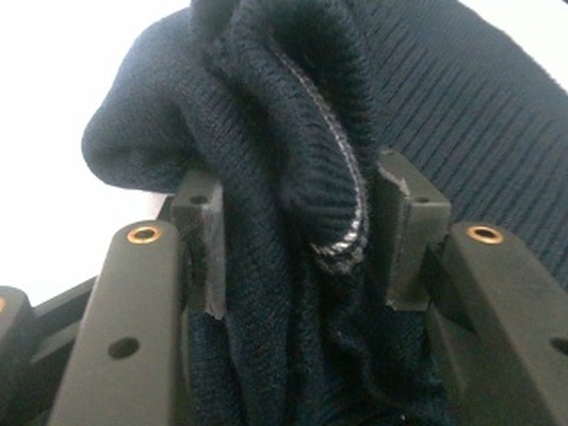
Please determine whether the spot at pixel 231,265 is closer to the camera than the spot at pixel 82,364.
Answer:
no
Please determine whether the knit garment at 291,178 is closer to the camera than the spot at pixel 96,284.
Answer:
no
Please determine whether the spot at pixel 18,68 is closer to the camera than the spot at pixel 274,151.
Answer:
no
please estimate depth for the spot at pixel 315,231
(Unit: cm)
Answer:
The camera is 8.7 centimeters from the spot at pixel 315,231.
